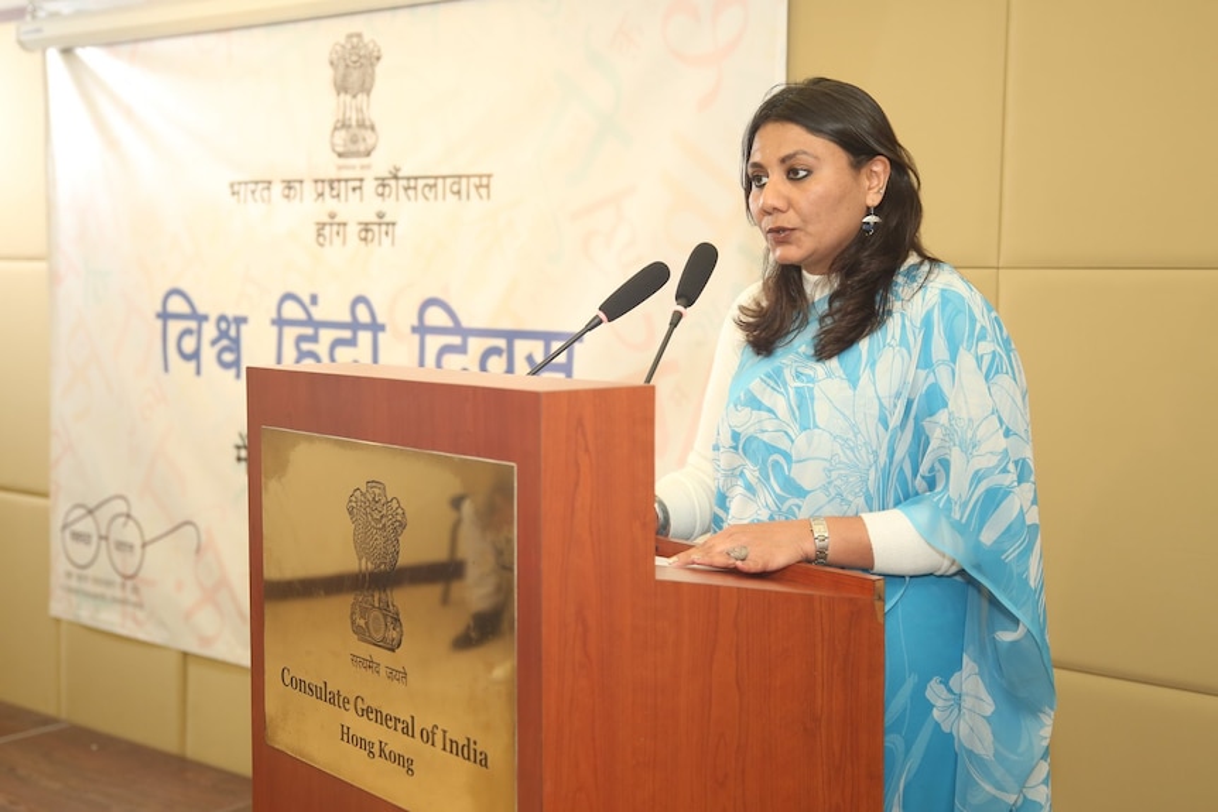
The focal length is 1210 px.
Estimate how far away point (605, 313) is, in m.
1.58
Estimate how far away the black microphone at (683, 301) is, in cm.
164.8
